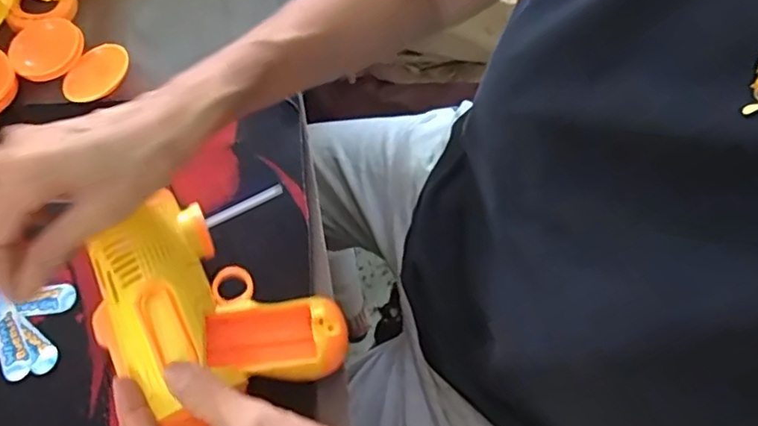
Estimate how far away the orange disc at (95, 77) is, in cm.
44.5
